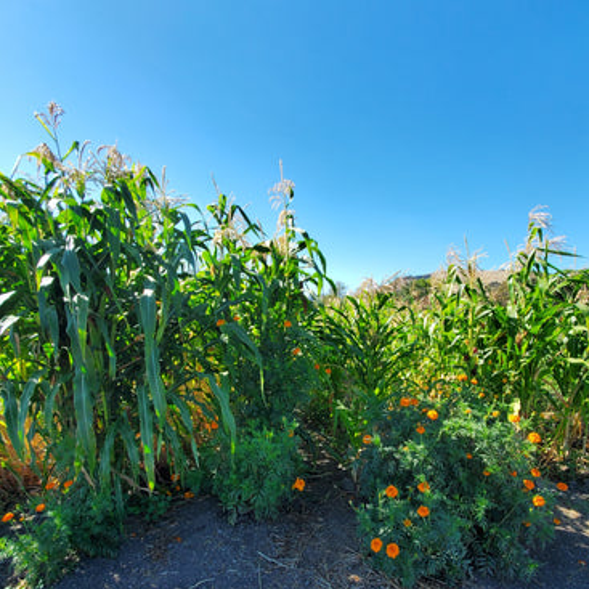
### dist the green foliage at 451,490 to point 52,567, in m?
Just about 1.43 metres.

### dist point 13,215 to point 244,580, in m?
Just about 1.41 metres.

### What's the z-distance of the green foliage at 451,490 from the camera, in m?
Around 1.71 metres.

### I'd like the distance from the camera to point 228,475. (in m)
About 1.84 metres from the camera.

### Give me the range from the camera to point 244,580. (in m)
That's 1.58 metres.

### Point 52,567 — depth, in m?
Estimated at 1.57 metres.

